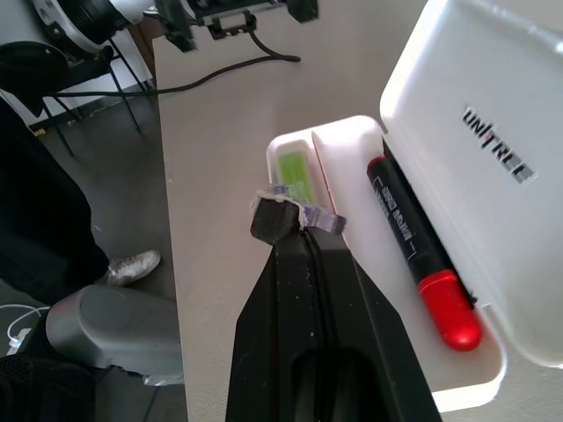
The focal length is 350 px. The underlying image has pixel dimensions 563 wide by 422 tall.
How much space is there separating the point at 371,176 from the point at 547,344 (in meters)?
0.127

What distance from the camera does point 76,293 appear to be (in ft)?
1.224

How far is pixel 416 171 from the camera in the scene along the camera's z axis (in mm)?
217

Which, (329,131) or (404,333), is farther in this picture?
(329,131)

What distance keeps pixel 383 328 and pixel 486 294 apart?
127mm

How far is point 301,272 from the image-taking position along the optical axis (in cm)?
7.0

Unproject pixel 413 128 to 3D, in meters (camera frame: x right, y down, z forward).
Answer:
(0.089, -0.053, 0.224)

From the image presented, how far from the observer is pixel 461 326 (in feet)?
0.495

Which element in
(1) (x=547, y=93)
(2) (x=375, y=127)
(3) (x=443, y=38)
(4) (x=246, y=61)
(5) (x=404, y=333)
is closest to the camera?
(5) (x=404, y=333)

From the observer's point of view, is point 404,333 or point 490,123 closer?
point 404,333

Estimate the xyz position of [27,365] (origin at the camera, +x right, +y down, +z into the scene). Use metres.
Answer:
(-0.203, 0.127, 0.282)

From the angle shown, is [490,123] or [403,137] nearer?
[490,123]

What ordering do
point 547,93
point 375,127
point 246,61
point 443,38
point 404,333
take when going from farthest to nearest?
point 246,61 > point 375,127 > point 443,38 > point 547,93 > point 404,333

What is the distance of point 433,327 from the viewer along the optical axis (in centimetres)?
16.9

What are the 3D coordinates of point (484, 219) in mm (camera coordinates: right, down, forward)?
(106, 4, 176)

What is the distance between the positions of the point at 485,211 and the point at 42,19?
1.163 feet

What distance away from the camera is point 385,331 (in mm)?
61

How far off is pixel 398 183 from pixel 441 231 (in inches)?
1.59

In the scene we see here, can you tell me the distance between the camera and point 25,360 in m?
0.286

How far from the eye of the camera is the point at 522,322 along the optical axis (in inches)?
6.07

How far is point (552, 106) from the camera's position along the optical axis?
145 millimetres

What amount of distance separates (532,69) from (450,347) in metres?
0.129

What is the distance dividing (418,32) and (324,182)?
11.0 centimetres
